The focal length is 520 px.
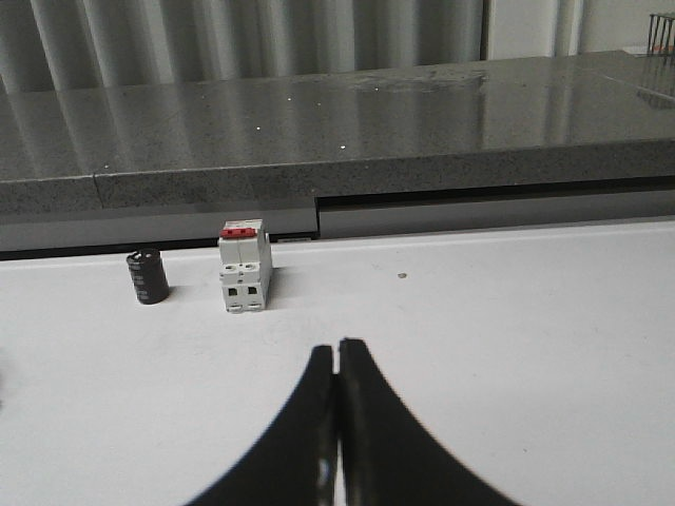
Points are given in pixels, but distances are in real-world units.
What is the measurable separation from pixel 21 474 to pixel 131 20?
0.958 meters

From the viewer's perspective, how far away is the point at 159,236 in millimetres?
592

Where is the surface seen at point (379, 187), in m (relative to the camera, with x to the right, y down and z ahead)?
(0.048, -0.057, 0.550)

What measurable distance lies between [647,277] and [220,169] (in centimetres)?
42.2

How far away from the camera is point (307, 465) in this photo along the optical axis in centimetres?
6.9

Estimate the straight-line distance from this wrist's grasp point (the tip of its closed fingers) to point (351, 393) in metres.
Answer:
0.027

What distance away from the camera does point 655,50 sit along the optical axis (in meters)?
1.042

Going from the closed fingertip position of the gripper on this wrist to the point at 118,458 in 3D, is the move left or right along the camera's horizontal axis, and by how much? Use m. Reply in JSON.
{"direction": "left", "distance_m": 0.140}

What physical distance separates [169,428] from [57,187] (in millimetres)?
323

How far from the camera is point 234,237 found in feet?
1.507

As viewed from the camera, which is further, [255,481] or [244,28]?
[244,28]

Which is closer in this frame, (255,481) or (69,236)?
(255,481)

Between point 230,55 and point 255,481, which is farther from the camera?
point 230,55

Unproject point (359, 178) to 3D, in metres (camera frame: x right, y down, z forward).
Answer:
(0.026, -0.065, 0.545)

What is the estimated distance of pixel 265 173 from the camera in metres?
0.543

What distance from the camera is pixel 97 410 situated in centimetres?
37.3

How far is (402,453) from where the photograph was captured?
7.2cm

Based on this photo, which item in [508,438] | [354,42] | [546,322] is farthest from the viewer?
[354,42]

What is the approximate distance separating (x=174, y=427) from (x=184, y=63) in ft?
2.929

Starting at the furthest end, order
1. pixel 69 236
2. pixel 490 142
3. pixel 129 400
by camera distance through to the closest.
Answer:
1. pixel 69 236
2. pixel 490 142
3. pixel 129 400

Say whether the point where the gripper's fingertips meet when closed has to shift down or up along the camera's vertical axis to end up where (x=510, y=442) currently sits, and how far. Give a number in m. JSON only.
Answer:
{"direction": "down", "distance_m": 0.092}

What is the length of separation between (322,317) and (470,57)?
2.737ft

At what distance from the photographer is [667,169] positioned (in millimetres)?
539

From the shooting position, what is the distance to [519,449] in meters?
0.317

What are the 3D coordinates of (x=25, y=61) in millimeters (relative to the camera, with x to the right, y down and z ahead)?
(-635, -369, 1079)

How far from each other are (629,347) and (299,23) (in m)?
0.876

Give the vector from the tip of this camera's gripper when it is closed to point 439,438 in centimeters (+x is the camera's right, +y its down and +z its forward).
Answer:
(6.3, 9.2, 21.1)
